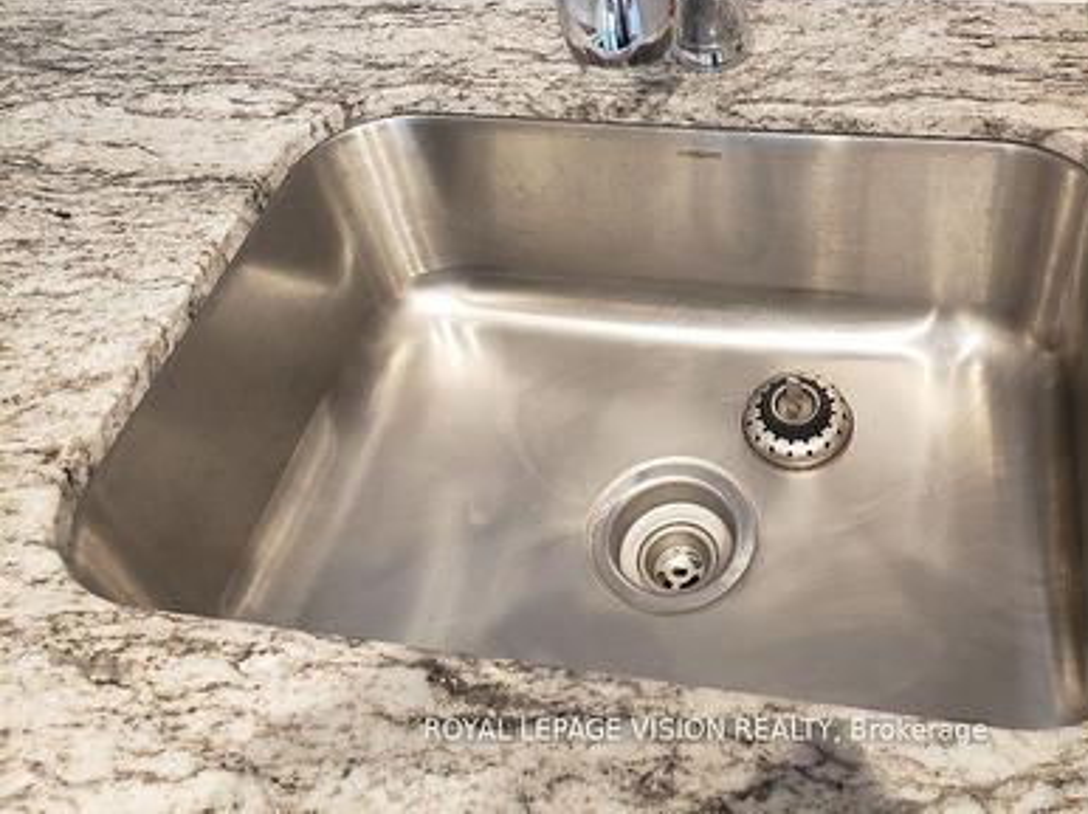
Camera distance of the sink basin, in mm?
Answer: 1082 mm
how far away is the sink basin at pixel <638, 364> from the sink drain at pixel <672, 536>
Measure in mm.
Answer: 135 mm
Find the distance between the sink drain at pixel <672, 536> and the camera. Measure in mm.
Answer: 1003 mm
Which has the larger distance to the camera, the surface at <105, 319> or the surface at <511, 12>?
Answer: the surface at <511, 12>
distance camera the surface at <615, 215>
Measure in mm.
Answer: 1078 mm
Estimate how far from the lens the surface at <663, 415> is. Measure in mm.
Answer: 1052 mm
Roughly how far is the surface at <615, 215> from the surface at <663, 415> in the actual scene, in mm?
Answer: 142 mm
